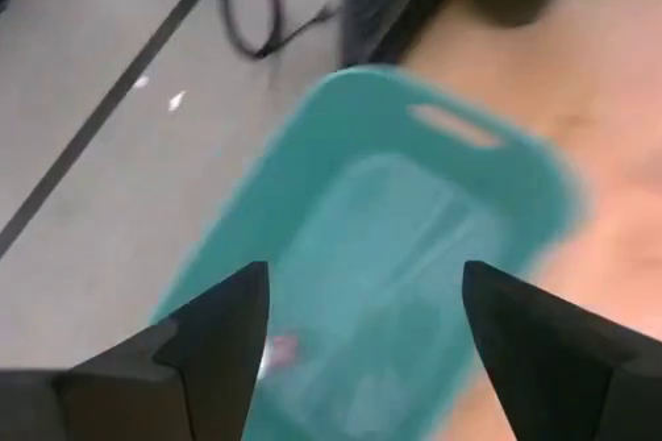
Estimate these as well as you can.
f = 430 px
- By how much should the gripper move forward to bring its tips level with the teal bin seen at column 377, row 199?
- 168 millimeters
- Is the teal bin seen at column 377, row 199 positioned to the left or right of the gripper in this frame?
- right
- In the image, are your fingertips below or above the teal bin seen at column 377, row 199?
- below
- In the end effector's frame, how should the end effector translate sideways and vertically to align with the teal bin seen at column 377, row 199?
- 20 millimeters right / 34 millimeters down
